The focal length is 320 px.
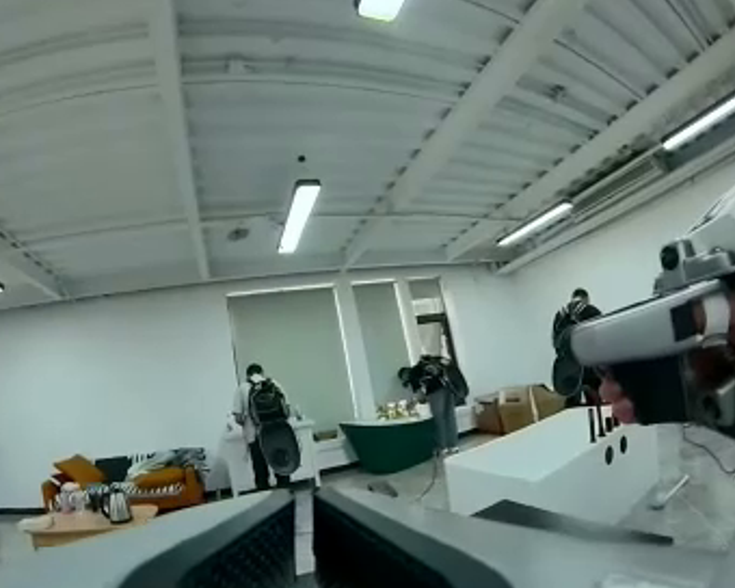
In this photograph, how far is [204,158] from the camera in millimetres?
2138

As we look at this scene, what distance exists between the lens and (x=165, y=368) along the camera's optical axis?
3.371m

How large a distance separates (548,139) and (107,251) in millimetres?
4519

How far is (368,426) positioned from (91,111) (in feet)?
12.340

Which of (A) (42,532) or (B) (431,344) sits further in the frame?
(B) (431,344)

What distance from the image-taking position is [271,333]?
414.2 cm

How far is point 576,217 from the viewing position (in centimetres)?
427.8

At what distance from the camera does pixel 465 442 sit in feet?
14.221

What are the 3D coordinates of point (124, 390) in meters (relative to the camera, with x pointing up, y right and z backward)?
(-1.113, -2.856, -3.066)

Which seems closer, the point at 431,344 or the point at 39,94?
the point at 39,94

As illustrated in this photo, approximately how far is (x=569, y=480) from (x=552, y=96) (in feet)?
8.661

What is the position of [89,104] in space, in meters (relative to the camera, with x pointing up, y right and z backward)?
(1.155, -1.493, -1.324)

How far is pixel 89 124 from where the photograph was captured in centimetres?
143.4

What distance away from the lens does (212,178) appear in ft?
7.756

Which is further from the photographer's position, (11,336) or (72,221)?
(11,336)

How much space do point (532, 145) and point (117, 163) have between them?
3.514m

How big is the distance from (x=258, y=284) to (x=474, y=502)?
3579 millimetres

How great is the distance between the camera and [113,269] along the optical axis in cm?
311.2

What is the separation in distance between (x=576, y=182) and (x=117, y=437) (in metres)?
6.351

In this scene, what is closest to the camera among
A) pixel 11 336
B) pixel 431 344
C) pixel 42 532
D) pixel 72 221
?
pixel 42 532

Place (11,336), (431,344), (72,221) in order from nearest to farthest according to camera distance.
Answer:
1. (72,221)
2. (11,336)
3. (431,344)

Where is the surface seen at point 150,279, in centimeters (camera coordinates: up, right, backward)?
(23.2, -261.8, -342.3)

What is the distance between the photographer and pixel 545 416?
3867 millimetres
